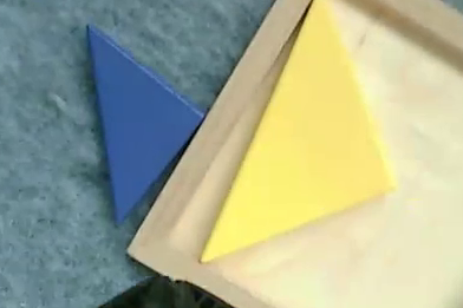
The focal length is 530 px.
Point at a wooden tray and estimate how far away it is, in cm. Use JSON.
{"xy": [222, 133], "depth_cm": 17.1}
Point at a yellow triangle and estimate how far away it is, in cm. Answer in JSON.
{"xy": [305, 150], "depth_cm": 16.9}
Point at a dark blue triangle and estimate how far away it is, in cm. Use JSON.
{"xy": [131, 120], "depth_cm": 17.0}
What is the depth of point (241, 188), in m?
0.171
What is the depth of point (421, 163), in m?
0.176
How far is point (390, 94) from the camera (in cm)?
17.3
